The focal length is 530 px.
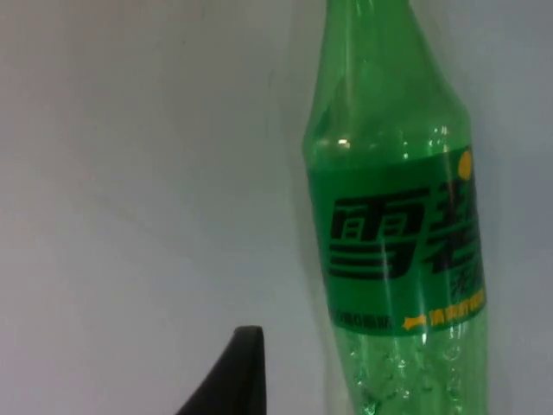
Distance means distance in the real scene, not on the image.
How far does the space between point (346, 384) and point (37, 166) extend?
0.167 metres

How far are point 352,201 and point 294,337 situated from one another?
0.088m

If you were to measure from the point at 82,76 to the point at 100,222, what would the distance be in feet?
0.199

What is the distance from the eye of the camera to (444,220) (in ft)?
0.595

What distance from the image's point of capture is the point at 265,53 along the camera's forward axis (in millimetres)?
222

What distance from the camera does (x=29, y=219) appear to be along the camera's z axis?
22.5 cm

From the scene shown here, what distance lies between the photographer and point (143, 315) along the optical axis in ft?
0.774

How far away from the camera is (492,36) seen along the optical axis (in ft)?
0.754

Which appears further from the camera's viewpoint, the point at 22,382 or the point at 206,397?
the point at 22,382

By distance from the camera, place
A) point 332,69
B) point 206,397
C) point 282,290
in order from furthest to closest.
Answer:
point 282,290 → point 332,69 → point 206,397

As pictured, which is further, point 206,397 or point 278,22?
point 278,22

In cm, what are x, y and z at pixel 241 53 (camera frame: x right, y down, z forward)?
(-1.6, -6.8, 22.1)

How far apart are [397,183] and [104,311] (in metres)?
0.140

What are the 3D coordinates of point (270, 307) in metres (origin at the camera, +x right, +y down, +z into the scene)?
(-0.004, 0.041, 0.241)

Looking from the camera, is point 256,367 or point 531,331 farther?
point 531,331

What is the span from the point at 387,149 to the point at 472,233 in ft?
0.142

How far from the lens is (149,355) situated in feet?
0.785

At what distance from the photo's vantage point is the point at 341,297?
197 millimetres

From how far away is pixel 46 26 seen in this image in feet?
0.700

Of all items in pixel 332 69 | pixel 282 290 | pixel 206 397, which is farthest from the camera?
pixel 282 290

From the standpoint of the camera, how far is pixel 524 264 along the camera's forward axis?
0.248m

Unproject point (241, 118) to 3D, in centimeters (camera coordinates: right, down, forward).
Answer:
(-1.6, -4.2, 22.6)
